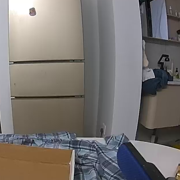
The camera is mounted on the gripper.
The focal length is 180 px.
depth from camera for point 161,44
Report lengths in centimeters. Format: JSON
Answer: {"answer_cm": 187.1}
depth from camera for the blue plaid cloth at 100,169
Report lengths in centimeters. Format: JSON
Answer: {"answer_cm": 33.7}
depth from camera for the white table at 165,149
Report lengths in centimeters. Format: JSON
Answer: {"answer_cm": 47.1}
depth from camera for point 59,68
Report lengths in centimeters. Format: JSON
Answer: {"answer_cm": 118.8}
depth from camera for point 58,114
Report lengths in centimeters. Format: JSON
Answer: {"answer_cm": 123.6}
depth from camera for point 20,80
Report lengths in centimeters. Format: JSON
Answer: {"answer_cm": 114.7}
